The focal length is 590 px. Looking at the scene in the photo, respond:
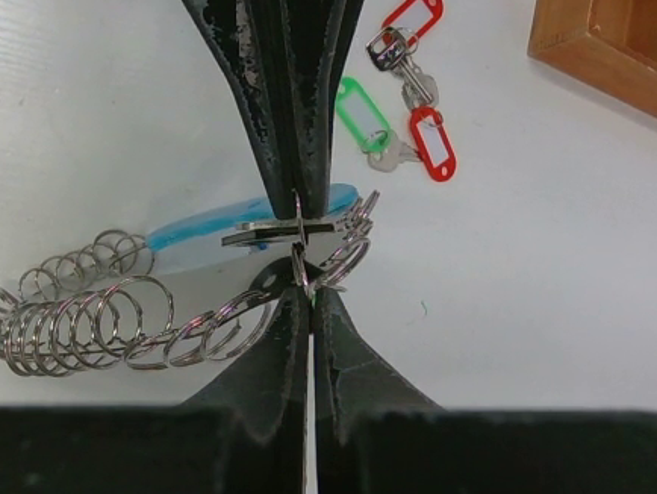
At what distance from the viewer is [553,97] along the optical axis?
0.406 meters

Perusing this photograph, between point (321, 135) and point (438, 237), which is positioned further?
point (438, 237)

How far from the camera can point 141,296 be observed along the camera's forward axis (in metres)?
0.288

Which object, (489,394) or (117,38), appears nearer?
(117,38)

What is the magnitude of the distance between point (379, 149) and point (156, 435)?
321 mm

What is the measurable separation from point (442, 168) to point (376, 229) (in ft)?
0.195

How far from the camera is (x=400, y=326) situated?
0.356 meters

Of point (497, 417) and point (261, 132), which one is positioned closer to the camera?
point (497, 417)

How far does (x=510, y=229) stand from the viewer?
1.288ft

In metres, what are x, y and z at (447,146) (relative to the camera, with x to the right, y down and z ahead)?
(0.073, -0.062, 0.364)

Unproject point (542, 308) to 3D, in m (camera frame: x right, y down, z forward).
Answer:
(0.146, 0.042, 0.406)

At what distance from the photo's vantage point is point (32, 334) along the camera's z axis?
0.859ft

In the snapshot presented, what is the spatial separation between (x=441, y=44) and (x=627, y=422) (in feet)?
1.181

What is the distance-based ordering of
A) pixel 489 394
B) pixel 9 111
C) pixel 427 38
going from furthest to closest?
pixel 489 394 > pixel 427 38 > pixel 9 111

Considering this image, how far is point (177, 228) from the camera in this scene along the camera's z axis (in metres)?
0.291

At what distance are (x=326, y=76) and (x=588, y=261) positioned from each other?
1.209ft

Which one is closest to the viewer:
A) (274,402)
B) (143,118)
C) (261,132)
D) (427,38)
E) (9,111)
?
(274,402)

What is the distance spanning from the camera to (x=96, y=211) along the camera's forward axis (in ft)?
0.917

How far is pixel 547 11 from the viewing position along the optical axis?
1.269 feet

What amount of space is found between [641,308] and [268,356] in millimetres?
432

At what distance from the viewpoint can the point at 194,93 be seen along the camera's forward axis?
298mm

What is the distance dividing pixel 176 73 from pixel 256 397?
0.248 metres

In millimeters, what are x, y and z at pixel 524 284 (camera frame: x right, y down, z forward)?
(131, 25, 398)
